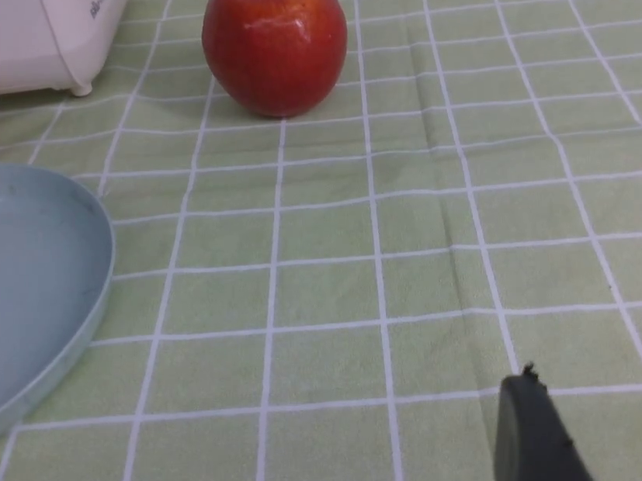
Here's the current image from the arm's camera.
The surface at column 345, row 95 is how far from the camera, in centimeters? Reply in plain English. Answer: I'd estimate 43.1 cm.
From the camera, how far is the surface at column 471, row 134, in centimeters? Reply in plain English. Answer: Approximately 38.4 cm.
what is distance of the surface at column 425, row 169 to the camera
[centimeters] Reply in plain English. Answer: Estimated at 36.5 cm.
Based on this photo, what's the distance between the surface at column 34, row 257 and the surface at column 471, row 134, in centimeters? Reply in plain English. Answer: roughly 23.4 cm
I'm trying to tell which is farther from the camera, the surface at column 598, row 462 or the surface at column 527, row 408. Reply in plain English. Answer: My answer is the surface at column 598, row 462.
